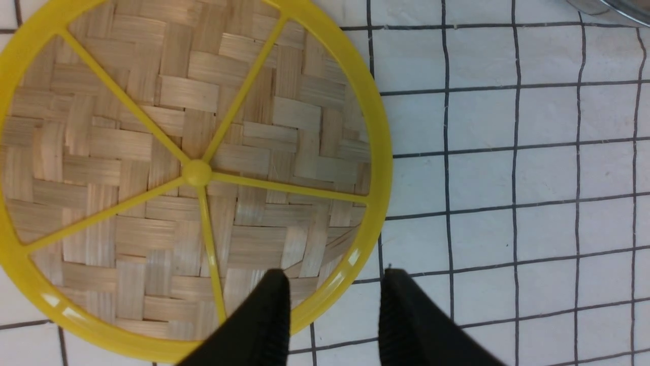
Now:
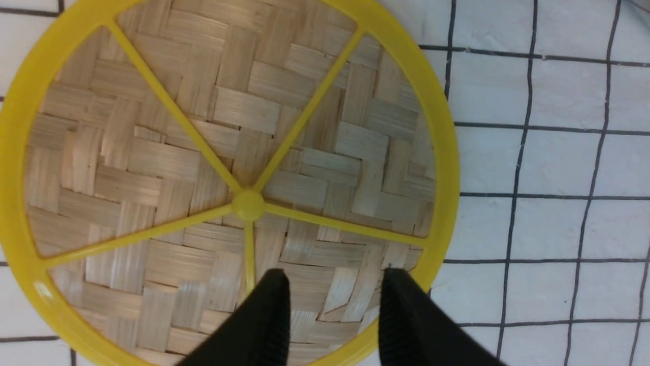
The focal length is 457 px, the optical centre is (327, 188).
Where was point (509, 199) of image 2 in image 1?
[441, 157]
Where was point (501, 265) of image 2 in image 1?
[443, 217]
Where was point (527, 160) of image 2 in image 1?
[453, 120]
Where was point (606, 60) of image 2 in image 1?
[512, 23]
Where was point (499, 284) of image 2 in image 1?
[443, 235]
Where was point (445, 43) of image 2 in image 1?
[364, 24]
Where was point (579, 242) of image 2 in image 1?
[512, 190]
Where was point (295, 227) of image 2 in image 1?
[244, 193]
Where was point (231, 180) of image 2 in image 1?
[182, 155]
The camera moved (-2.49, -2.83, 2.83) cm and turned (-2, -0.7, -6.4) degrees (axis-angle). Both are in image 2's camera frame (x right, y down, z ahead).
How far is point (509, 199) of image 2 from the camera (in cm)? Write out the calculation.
In image 1: (441, 157)
Lens distortion: small
With the camera's turn undone = (441, 157) rotated by (2, 0.7, 6.4) degrees = (451, 154)
Disparity in x = 451 − 509 = -58 px
Pixels from centre = 451 − 327 = 124 px
Depth = (focal length × move right − pixels from centre × move ahead) ÷ disparity = (457 × (-2.49) − 124 × 2.83) ÷ (-58) = (-1137.93 − 350.92) ÷ (-58) = -1488.85 ÷ (-58) = 25.7 cm
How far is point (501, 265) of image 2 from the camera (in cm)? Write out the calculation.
In image 1: (443, 217)
Lens distortion: small
With the camera's turn undone = (443, 217) rotated by (2, 0.7, 6.4) degrees = (446, 214)
Disparity in x = 446 − 501 = -55 px
Pixels from centre = 446 − 327 = 119 px
Depth = (focal length × move right − pixels from centre × move ahead) ÷ disparity = (457 × (-2.49) − 119 × 2.83) ÷ (-55) = (-1137.93 − 336.77) ÷ (-55) = -1474.7 ÷ (-55) = 26.8 cm
